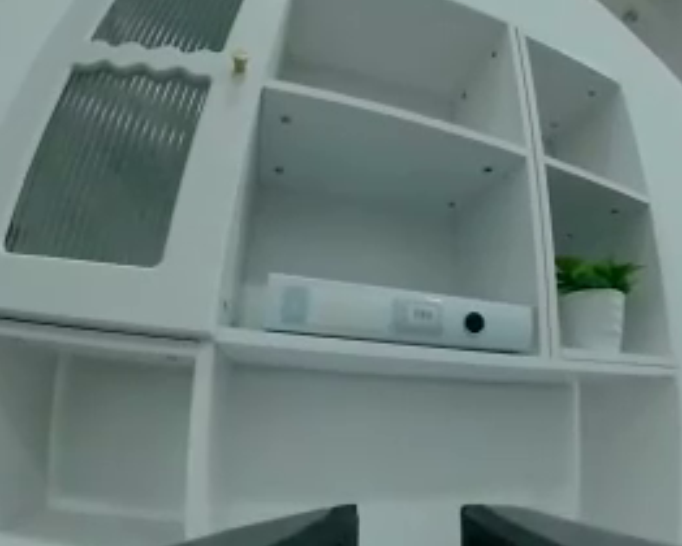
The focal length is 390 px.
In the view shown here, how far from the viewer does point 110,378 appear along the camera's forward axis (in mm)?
578

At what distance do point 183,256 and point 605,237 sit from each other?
761 millimetres

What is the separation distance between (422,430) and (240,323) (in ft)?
1.19

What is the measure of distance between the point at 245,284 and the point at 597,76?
2.736 feet

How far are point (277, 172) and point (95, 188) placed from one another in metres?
0.33

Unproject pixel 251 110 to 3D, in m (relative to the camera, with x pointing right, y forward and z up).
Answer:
(-0.110, 0.464, 0.195)

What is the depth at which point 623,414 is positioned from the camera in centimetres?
59.7

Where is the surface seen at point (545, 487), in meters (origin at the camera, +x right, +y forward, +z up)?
(0.401, 0.649, -0.432)

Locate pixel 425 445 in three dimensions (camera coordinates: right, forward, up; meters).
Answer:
(0.143, 0.637, -0.305)

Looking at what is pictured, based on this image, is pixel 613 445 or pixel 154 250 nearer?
pixel 154 250

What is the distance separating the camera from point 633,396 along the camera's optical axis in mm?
583

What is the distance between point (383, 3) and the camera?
673 mm

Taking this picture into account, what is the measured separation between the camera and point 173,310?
37.6cm

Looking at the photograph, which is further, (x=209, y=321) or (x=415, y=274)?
(x=415, y=274)

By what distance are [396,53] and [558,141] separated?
470mm

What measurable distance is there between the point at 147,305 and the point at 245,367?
0.28 meters

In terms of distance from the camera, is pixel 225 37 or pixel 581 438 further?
pixel 581 438

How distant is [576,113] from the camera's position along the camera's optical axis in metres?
0.81

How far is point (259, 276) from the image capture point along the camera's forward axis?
0.67 meters

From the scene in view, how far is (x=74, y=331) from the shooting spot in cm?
36.4

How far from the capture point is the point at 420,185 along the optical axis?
0.68 meters
